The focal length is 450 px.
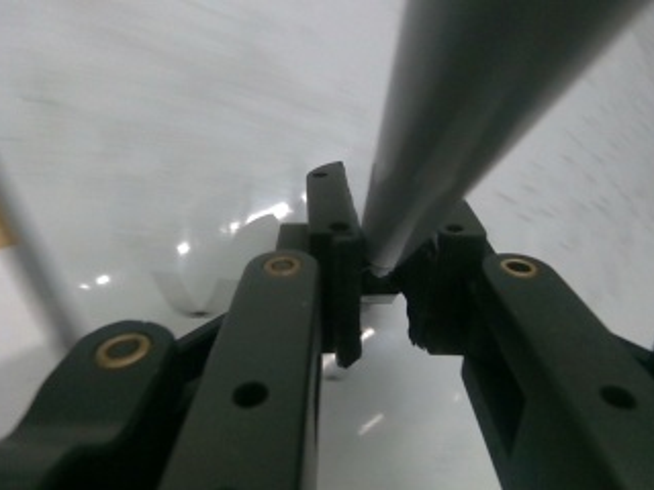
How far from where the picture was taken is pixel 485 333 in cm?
7.8

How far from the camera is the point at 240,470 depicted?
45 mm

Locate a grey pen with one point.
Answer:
(464, 113)

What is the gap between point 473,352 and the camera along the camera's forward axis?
8.2 cm

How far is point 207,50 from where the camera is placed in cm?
11.7

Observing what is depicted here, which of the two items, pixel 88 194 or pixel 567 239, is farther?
pixel 567 239

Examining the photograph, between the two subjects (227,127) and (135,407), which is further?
(227,127)

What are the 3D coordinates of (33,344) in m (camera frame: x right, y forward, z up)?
(-0.139, 0.215, -0.047)

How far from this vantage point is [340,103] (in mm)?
134

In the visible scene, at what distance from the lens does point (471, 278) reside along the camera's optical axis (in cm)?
8.6

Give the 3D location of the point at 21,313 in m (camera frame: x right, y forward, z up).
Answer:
(-0.153, 0.228, -0.034)

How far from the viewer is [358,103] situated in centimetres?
13.7

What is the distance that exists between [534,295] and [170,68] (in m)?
0.098

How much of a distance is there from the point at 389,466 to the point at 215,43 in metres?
0.121

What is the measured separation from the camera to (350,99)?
5.35 inches

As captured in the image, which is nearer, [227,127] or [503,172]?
[227,127]

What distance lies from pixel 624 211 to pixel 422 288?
158 millimetres

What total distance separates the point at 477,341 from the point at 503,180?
0.320 ft
